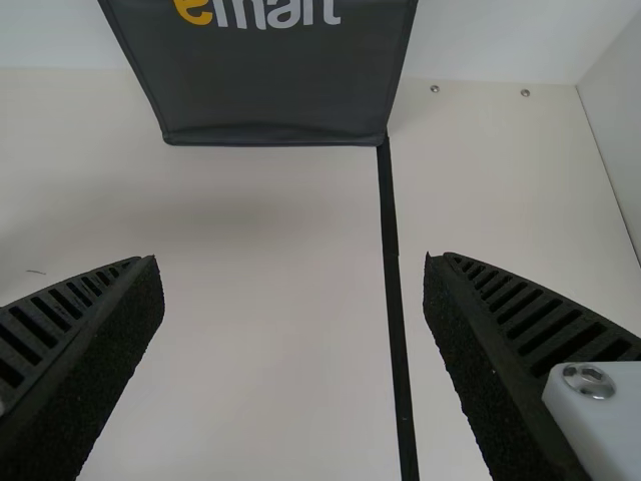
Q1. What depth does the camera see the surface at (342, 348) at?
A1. 422 mm

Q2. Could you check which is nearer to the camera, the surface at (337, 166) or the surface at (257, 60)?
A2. The surface at (257, 60)

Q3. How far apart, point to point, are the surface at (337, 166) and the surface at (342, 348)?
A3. 235 mm

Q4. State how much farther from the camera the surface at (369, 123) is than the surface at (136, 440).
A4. 128 mm

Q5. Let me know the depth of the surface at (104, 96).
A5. 556 mm

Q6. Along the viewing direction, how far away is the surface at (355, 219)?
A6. 489 mm

